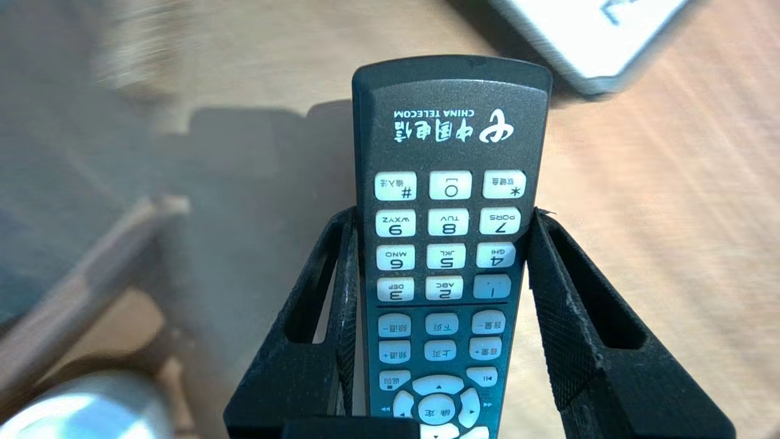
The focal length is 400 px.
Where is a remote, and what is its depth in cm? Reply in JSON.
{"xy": [451, 113], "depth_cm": 9.4}
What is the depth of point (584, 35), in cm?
13.6
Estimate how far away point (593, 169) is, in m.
0.176
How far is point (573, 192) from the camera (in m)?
0.177
